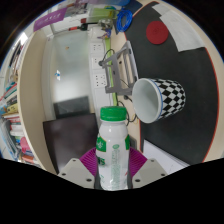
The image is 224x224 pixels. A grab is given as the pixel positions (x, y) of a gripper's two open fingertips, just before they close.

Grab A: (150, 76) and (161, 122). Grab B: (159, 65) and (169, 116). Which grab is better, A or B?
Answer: A

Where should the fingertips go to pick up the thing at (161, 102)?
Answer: [[150, 76], [158, 122]]

